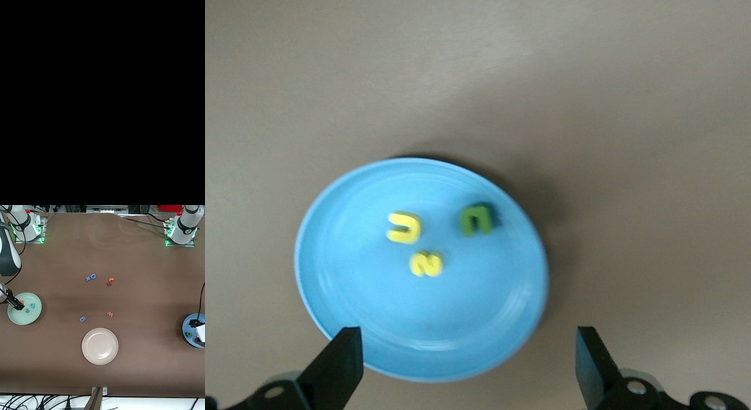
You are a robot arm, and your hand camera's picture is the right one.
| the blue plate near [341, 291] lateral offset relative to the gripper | Left: 11.7 cm |
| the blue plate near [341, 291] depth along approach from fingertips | 13.6 cm |
